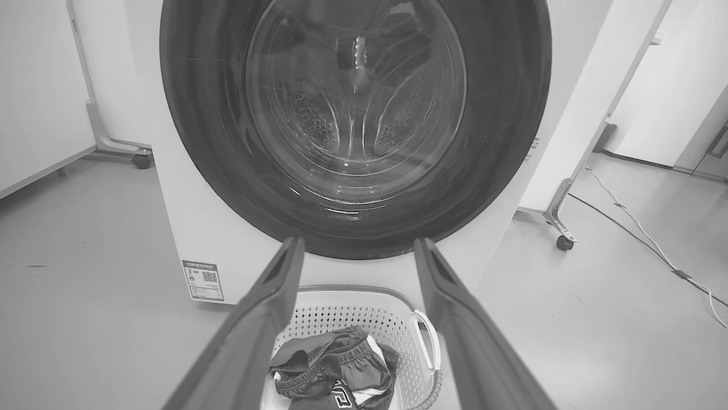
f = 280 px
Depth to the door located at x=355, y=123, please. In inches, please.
17
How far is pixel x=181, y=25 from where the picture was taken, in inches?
12
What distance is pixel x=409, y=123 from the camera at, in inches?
16
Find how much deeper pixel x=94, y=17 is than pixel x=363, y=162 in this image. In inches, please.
13
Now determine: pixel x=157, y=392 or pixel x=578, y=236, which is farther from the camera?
pixel x=578, y=236
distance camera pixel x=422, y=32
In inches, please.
13
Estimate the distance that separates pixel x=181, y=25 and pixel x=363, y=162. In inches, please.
11
